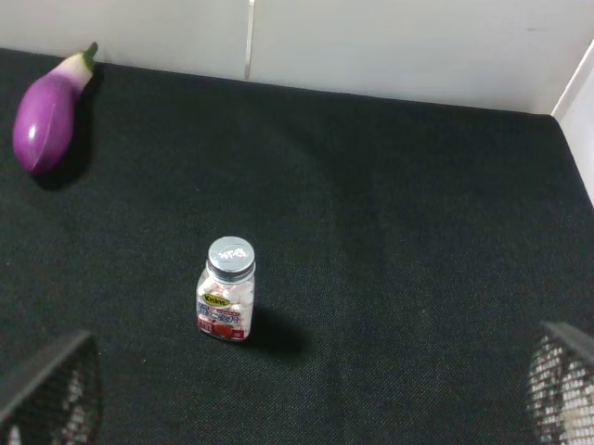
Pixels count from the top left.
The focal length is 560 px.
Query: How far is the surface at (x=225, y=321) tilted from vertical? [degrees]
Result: 1°.
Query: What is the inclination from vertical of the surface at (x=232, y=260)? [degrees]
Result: 87°.
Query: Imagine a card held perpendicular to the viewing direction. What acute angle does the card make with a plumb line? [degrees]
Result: 46°.
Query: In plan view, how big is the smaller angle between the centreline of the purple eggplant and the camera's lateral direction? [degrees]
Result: 85°.
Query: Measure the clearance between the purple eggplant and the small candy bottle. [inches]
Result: 7.8 in.
